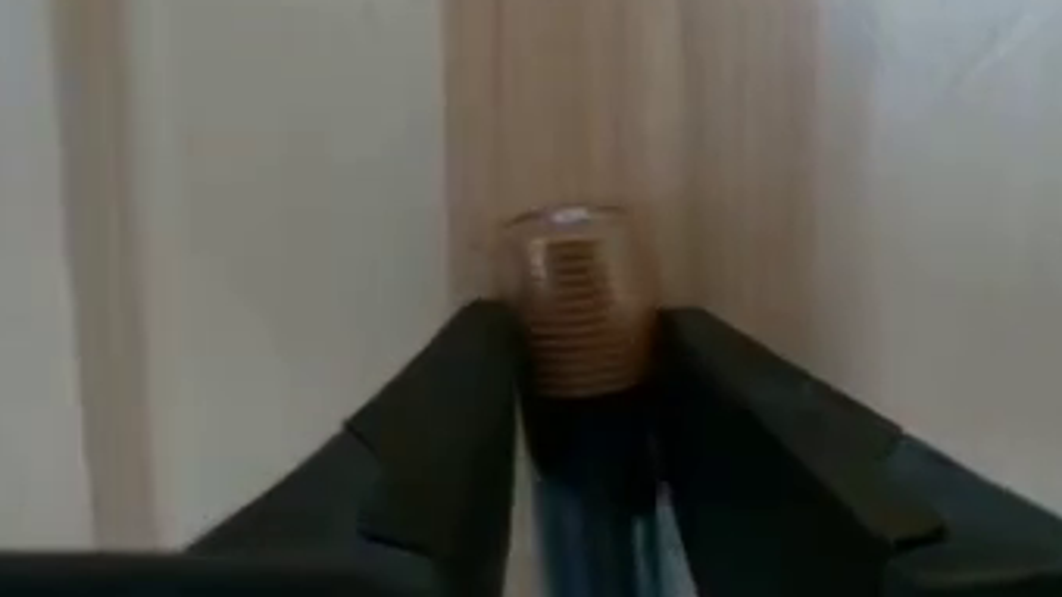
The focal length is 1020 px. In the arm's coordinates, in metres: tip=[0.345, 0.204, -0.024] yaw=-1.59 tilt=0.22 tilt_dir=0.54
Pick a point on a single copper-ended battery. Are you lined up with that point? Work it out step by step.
Single copper-ended battery: pixel (579, 414)
Where the gripper would land: (592, 347)
Error right in the picture ≈ 0.000 m
Error up in the picture ≈ 0.004 m
Picture right, in the arm's axes = (cos(yaw), sin(yaw)) = (cos(-1.59), sin(-1.59)) = (-0.019, -1.000)
Picture up, in the arm's axes = (-sin(yaw), cos(yaw)) = (1.000, -0.019)
Move = error right × picture right + error up × picture up = 0.000 × (-0.019, -1.000) + 0.004 × (1.000, -0.019) = (0.004, 0.000) m
New position = tip + move = (0.345, 0.204) + (0.004, 0.000) = (0.349, 0.204) m
Length of the move = √(0.004² + 0.000²) = 0.004 m
Lined up (within 0.02 m)? 0.004 < 0.02, so yes
